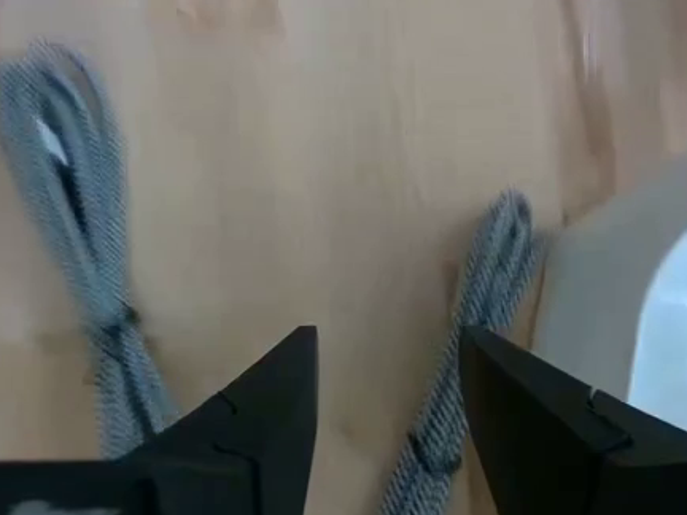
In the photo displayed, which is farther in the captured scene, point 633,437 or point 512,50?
point 512,50

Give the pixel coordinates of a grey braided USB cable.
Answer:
(441,410)

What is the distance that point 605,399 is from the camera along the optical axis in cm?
7.1

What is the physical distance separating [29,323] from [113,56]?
8.3cm

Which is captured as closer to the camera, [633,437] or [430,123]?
[633,437]

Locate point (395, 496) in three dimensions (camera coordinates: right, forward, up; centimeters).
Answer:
(1.5, 15.1, -7.0)

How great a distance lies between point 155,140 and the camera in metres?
0.16

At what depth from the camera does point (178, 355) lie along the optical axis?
15.0cm

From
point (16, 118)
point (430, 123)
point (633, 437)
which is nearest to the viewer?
point (633, 437)

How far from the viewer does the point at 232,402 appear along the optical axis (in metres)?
0.07

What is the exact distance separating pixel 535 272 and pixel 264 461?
0.417ft

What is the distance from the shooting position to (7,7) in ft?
0.52

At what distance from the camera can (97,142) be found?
0.15 m

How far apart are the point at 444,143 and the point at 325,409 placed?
0.09 meters

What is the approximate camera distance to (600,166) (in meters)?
0.17

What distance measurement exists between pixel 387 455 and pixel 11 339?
112mm

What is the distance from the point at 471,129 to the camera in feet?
0.56

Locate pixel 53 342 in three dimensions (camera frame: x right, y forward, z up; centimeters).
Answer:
(-8.1, 14.6, -2.4)
